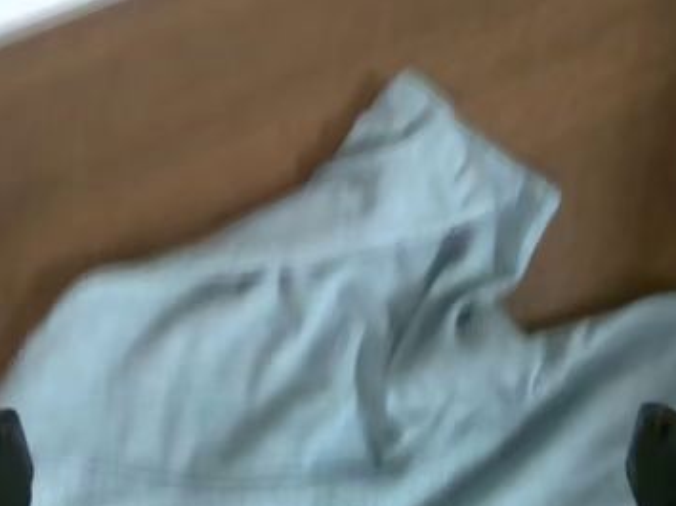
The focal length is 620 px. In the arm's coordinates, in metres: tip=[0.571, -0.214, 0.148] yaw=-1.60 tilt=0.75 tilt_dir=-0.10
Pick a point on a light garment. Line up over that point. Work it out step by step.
Light garment: at (287, 398)
Where the gripper would land: (303, 420)
Error right in the picture ≈ -0.006 m
Error up in the picture ≈ 0.009 m
Picture right, in the arm's axes = (cos(yaw), sin(yaw)) = (cos(-1.60), sin(-1.60)) = (-0.029, -1.000)
Picture up, in the arm's axes = (-sin(yaw), cos(yaw)) = (1.000, -0.029)
Move = error right · picture right + error up · picture up = -0.006 · (-0.029, -1.000) + 0.009 · (1.000, -0.029) = (0.009, 0.006) m
Goal = tip + move = (0.571, -0.214) + (0.009, 0.006) = (0.580, -0.208) m
Length of the move = √(0.009² + 0.006²) = 0.011 m
Already lined up (within 0.02 m)? 0.011 < 0.02, so yes
